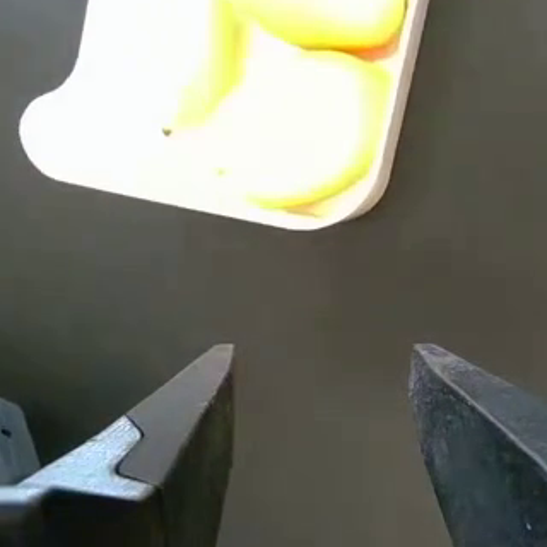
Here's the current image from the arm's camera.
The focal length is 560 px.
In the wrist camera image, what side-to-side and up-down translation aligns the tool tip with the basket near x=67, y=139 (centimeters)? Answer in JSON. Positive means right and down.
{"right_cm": -9.6, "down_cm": -3.2}

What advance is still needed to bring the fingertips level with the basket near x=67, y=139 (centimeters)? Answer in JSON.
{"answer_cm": 12.7}

